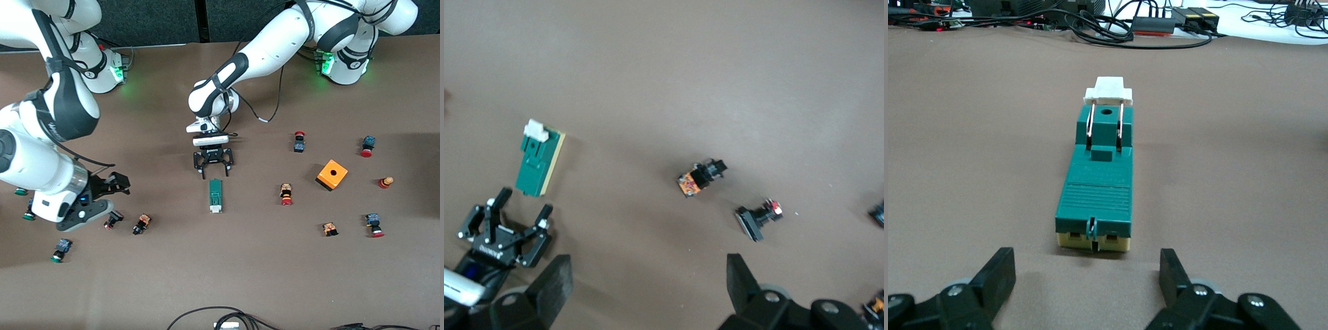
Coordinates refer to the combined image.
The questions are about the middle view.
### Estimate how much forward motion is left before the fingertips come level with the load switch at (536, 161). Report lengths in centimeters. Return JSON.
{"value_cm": 29.1}

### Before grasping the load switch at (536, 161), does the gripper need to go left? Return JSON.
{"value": true}

